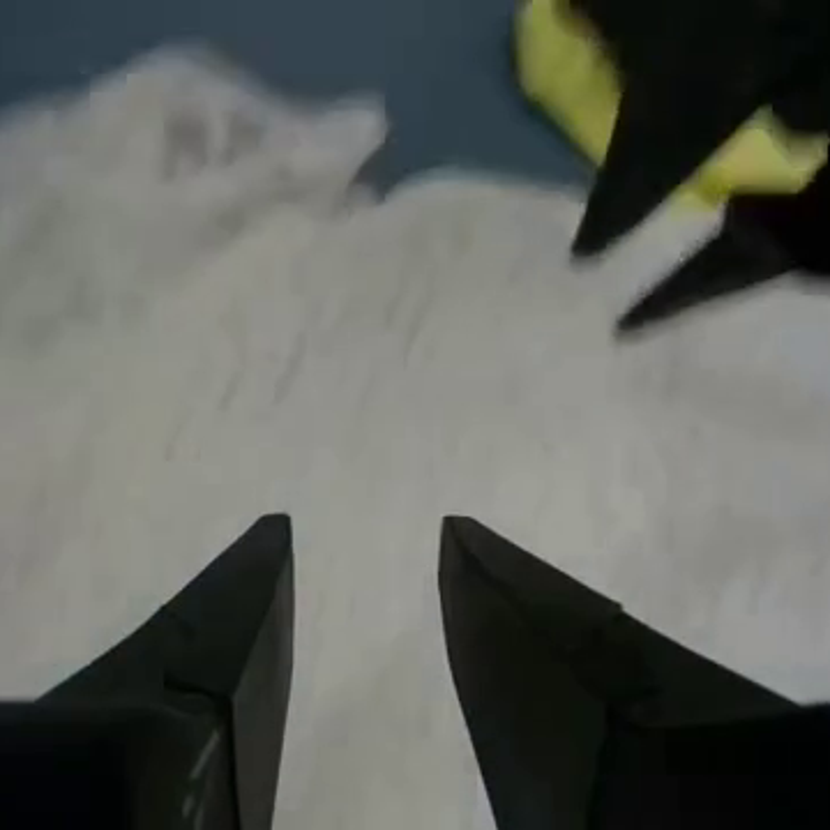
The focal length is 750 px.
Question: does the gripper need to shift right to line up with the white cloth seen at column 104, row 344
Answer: no

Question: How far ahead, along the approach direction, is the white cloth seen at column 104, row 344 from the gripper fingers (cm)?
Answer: 17.9

